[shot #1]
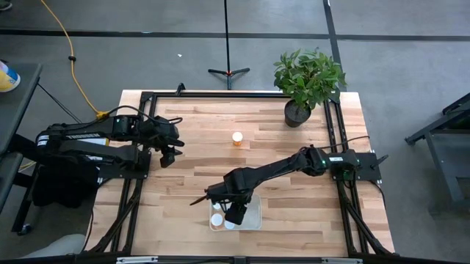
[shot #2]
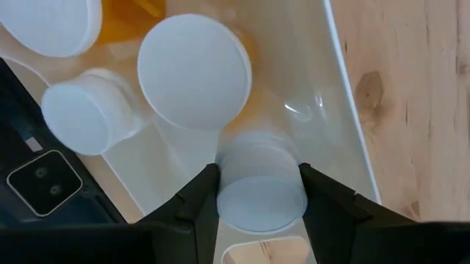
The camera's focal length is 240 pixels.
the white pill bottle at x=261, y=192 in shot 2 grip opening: 0.036 meters
